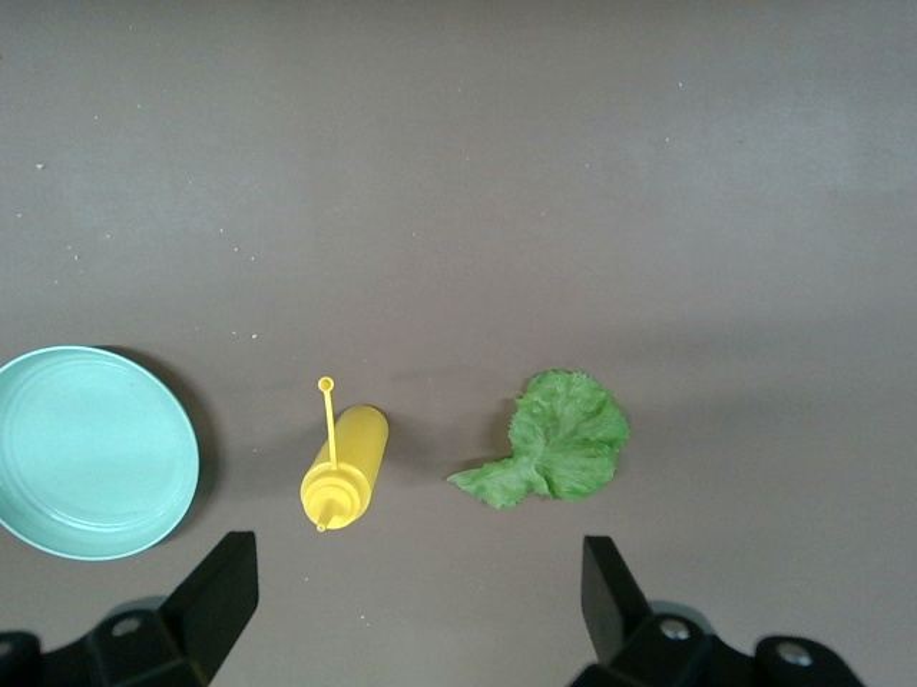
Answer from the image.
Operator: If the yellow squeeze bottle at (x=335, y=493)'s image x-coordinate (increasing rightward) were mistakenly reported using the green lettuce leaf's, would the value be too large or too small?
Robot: too large
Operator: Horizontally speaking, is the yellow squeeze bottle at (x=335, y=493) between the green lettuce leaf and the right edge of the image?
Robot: no
